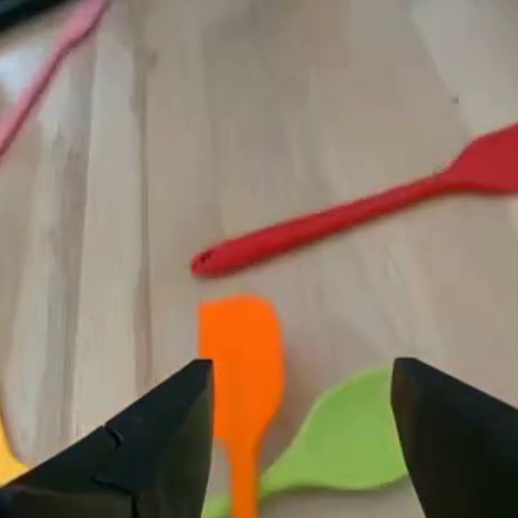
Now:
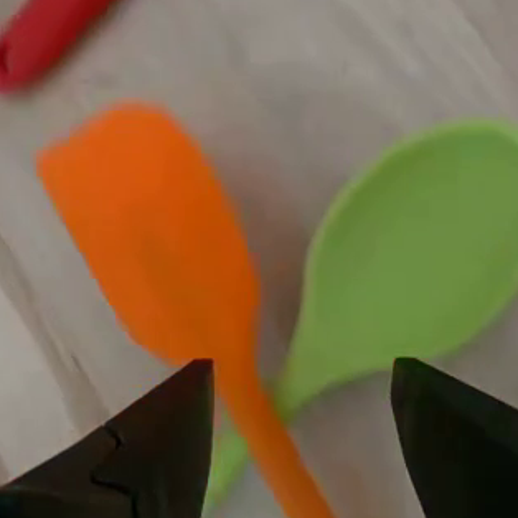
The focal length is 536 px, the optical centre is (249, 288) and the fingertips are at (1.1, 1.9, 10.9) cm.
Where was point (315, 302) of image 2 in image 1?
[306, 433]
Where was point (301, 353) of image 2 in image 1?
[286, 457]
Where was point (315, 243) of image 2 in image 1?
[318, 403]
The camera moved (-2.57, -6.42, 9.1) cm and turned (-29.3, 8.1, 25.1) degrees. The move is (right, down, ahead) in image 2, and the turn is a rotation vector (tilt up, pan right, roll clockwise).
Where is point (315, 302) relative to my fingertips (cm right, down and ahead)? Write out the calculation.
Match in image 1: (306, 433)
Lens distortion: small
Without the rotation = (306, 433) rotated by (29.3, -8.1, -25.1) degrees = (226, 140)
Disparity in y = 140 - 302 = -162 px
Pixels from centre = 140 - 288 = -148 px
Depth = (focal length * move down - pixels from centre * move ahead) / disparity = (536 * (-6.42) - (-148) * 9.1) / (-162) = (-3441.12 - (-1346.8)) / (-162) = -2094.32 / (-162) = 12.9 cm
Right of the camera = (x - centre x) * depth / focal length = (315 - 249) * 12.9 / 536 = 1.6 cm
Down from the camera = (y - centre y) * depth / focal length = (302 - 288) * 12.9 / 536 = 0.3 cm
From the fingertips = (right, down, depth) - fingertips = (1.6, 0.3, 12.9) - (1.1, 1.9, 10.9) = (0.5, -1.6, 2.0) cm
Would closing now pinch that exact spot? no
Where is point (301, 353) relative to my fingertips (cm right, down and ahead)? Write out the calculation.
Match in image 1: (286, 457)
Lens distortion: small
Without the rotation = (286, 457) rotated by (29.3, -8.1, -25.1) degrees = (218, 170)
Disparity in y = 170 - 353 = -183 px
Pixels from centre = 170 - 288 = -118 px
Depth = (focal length * move down - pixels from centre * move ahead) / disparity = (536 * (-6.42) - (-118) * 9.1) / (-183) = (-3441.12 - (-1073.8)) / (-183) = -2367.32 / (-183) = 12.9 cm
Right of the camera = (x - centre x) * depth / focal length = (301 - 249) * 12.9 / 536 = 1.3 cm
Down from the camera = (y - centre y) * depth / focal length = (353 - 288) * 12.9 / 536 = 1.6 cm
From the fingertips = (right, down, depth) - fingertips = (1.3, 1.6, 12.9) - (1.1, 1.9, 10.9) = (0.2, -0.3, 2.0) cm
Would closing now pinch that exact spot? no
